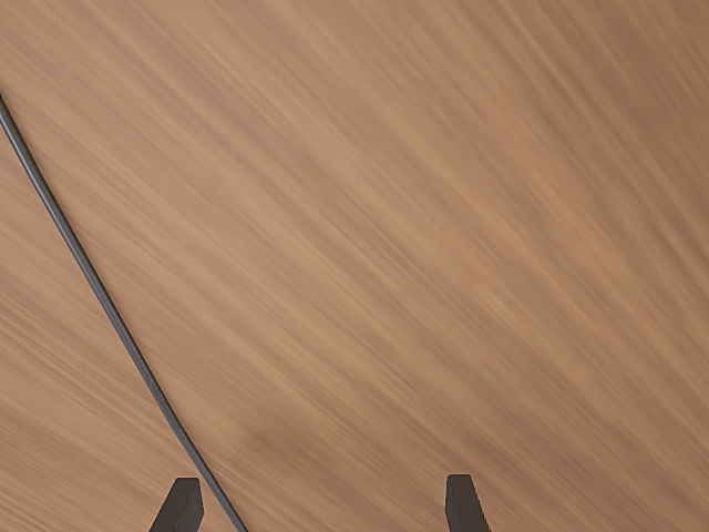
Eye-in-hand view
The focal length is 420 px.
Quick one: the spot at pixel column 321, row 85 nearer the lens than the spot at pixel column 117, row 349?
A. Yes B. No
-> A. Yes
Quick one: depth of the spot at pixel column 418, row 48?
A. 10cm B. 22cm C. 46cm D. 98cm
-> A. 10cm
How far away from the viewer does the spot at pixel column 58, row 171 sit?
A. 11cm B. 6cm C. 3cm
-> A. 11cm
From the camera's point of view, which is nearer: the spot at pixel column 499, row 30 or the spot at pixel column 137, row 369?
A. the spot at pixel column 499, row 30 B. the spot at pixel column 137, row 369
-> A. the spot at pixel column 499, row 30
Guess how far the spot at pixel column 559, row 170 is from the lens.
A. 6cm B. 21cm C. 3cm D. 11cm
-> D. 11cm
